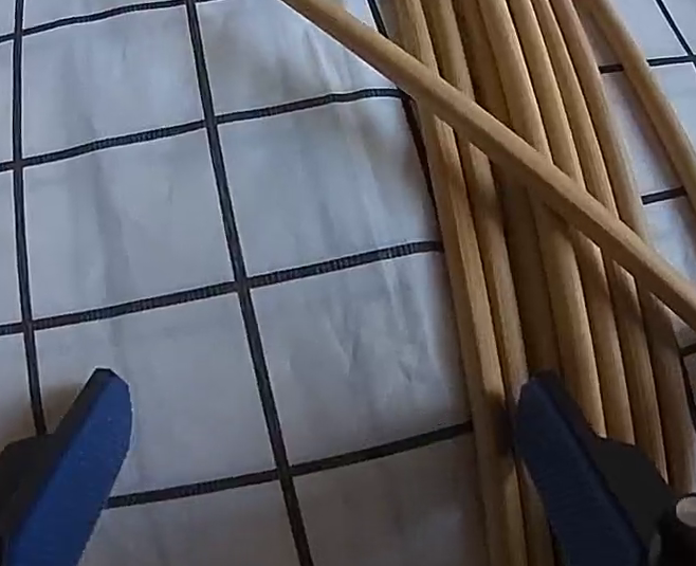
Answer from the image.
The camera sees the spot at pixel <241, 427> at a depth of 12.4 centimeters.
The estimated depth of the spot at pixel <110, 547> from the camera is 11.5 centimeters.
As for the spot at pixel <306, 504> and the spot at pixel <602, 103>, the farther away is the spot at pixel <602, 103>.
